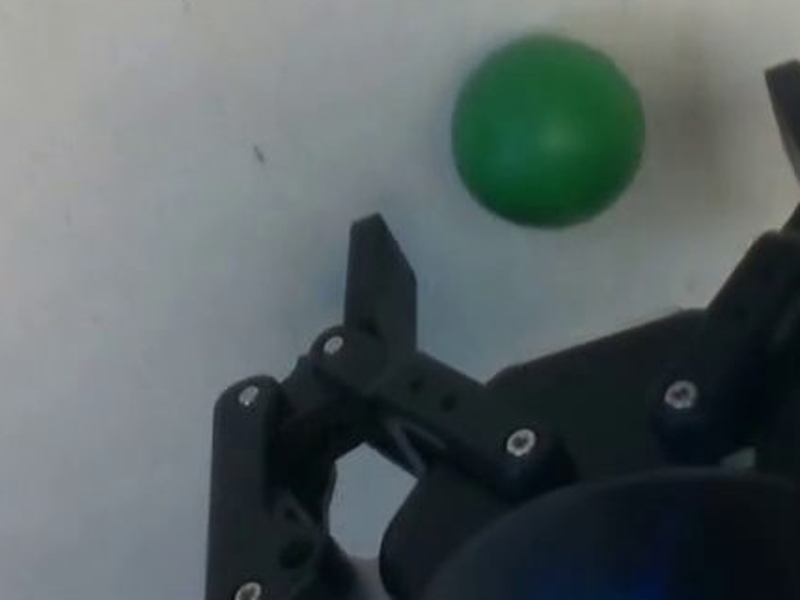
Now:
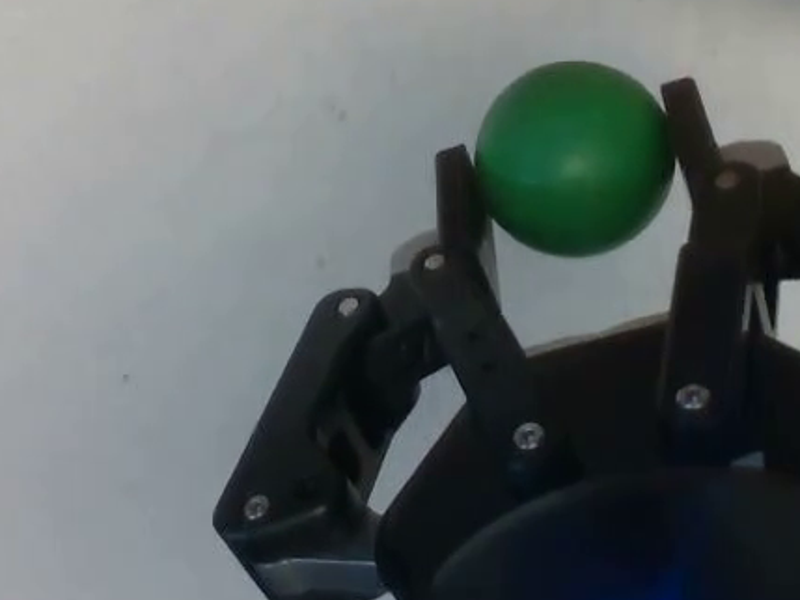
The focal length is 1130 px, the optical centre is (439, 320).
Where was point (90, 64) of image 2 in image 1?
out of view
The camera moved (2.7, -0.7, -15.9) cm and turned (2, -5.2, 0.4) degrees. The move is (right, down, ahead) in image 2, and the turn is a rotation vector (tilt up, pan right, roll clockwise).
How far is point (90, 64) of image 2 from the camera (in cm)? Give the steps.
In image 1: out of view, so can't triangulate
Estimated depth ~ 40.6 cm
